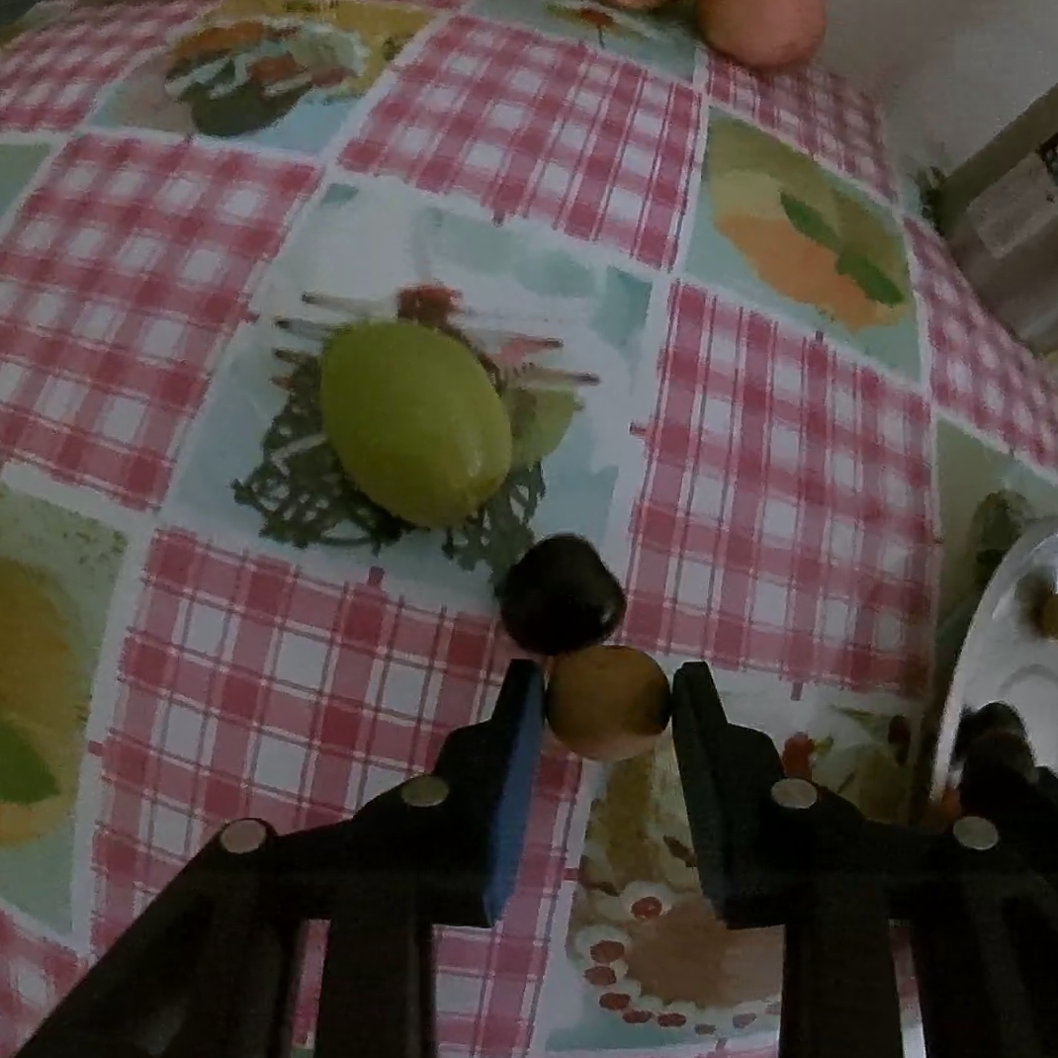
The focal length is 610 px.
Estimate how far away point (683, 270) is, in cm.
19.5
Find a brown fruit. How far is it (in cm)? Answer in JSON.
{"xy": [609, 697], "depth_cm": 12.0}
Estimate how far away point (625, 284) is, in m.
0.18
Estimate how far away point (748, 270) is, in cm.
20.4
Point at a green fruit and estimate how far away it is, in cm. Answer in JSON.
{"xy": [411, 412], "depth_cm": 11.9}
